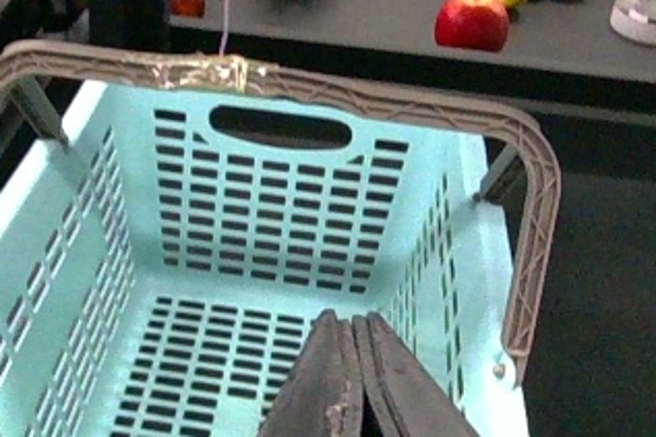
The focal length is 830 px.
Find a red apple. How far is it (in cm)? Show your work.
Location: (472, 17)
Edges: (438, 15), (508, 22)
Apparent size = √((508 - 438)² + (22 - 15)²) = 70 px
True size ≈ 9.1 cm
Distance from the camera = focal length · true size / apparent size = 830 · 9.1 / 70 = 107.9 cm
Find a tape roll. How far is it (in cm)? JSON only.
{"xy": [646, 21], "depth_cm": 120.6}
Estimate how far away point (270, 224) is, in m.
0.68
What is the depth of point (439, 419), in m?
0.08
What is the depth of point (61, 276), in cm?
52.7
